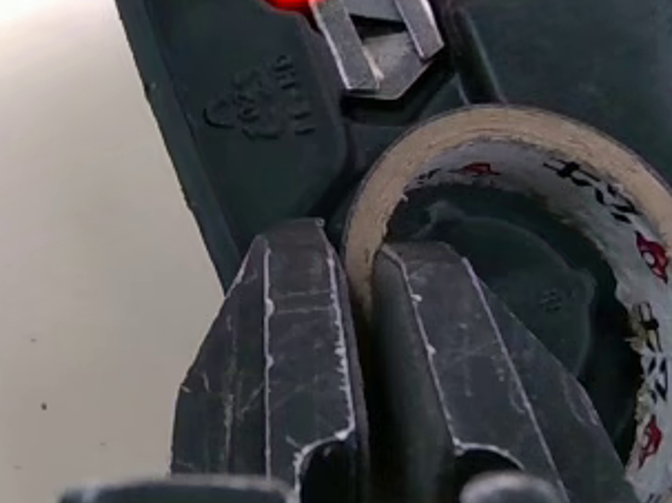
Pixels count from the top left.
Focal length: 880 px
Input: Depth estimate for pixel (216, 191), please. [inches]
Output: 5
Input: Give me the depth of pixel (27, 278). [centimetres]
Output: 14
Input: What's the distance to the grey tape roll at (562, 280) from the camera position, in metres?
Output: 0.13
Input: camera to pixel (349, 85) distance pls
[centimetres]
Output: 13
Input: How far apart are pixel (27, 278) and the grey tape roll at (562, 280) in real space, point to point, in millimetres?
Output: 84
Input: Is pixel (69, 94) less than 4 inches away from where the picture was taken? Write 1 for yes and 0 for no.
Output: 0
